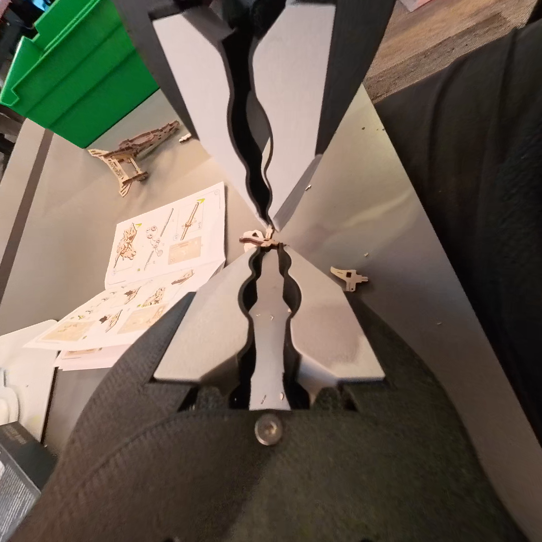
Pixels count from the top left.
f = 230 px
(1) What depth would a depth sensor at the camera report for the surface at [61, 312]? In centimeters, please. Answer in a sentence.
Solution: It's 28.6 cm away.
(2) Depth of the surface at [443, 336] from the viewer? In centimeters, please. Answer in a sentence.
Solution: Its depth is about 13.2 cm.
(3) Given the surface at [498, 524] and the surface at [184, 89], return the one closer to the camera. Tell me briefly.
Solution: The surface at [498, 524].
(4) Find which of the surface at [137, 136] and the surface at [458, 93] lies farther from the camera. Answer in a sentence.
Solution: The surface at [137, 136] is the more distant one.
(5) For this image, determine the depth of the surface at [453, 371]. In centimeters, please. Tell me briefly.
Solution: Depth: 12.6 cm.
